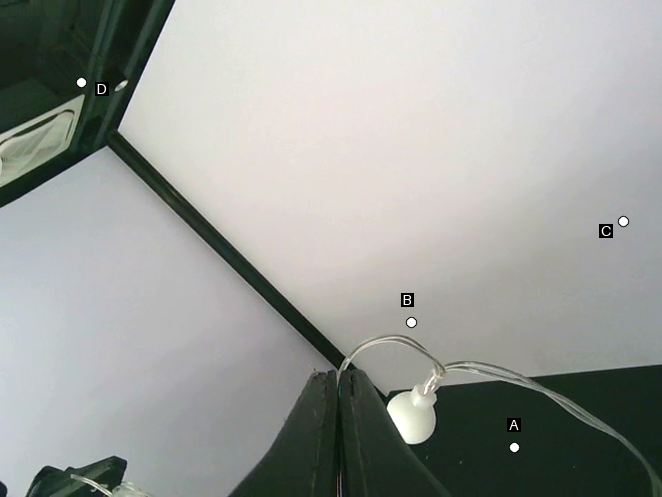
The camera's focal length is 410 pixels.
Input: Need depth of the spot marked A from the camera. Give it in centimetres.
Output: 73.0
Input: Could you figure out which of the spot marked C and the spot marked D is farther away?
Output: spot marked D
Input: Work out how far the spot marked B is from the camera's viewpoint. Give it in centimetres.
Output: 86.8
